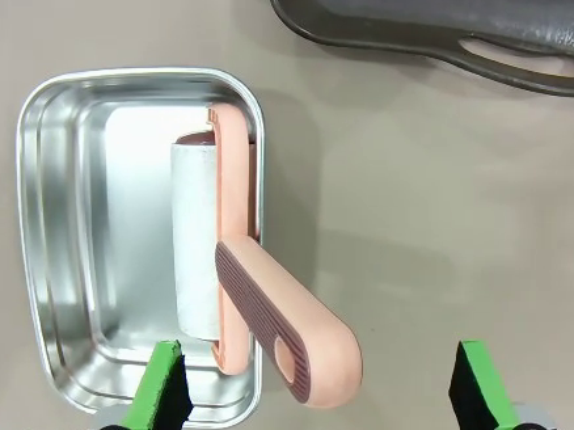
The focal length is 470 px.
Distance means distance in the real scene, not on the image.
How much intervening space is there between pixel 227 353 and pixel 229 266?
0.066 meters

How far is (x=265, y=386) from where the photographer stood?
29.6 cm

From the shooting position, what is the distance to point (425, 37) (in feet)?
0.761

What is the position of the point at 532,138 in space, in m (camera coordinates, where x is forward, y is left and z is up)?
(0.255, -0.146, 0.048)

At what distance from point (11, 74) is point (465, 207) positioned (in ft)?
0.977

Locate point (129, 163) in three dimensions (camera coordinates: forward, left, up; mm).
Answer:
(270, 94, 31)

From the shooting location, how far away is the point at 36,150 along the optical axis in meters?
0.225

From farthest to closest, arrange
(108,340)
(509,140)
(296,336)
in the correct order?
(108,340) → (509,140) → (296,336)

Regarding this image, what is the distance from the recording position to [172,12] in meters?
0.252

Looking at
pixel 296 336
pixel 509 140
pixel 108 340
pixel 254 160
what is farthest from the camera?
pixel 108 340

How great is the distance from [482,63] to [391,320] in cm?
16.1

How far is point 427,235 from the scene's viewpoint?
271 millimetres

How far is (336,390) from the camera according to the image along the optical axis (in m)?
0.116

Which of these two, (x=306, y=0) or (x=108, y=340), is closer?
(x=306, y=0)

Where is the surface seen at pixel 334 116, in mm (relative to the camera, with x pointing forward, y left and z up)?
(260, -26, 55)

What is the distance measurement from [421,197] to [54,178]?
21.1 centimetres

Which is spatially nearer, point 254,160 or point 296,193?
point 254,160

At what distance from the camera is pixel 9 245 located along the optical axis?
11.24 inches

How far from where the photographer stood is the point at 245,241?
0.197 metres

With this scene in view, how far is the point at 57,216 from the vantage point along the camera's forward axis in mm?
252

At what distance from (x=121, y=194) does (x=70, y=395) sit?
123 mm

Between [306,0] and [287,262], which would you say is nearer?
[306,0]

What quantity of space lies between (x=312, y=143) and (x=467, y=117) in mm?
91
